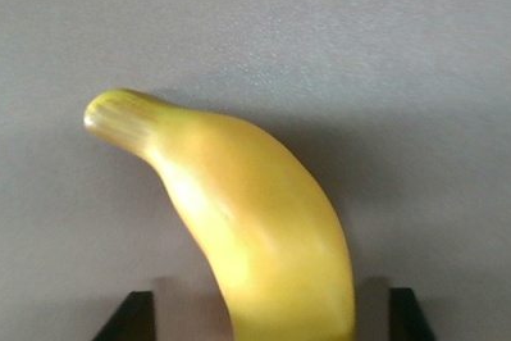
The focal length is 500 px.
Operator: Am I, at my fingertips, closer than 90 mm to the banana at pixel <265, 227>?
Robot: yes
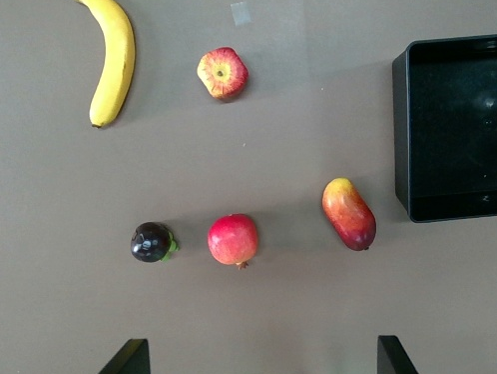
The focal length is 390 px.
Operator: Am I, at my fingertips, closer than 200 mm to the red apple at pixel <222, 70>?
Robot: no
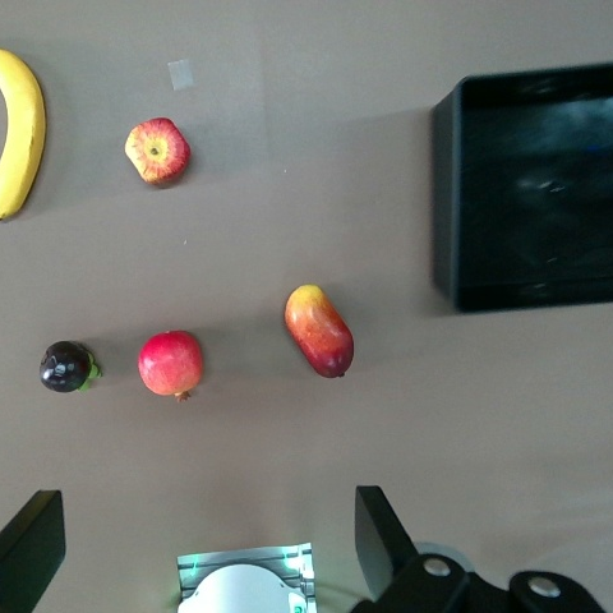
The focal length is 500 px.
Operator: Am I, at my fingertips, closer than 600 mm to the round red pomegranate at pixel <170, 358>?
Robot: yes
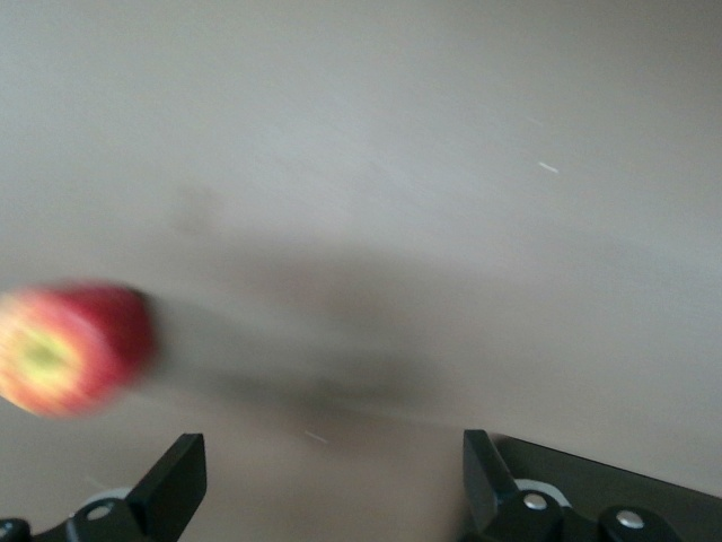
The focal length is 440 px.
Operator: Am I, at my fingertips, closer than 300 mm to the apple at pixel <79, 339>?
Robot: yes
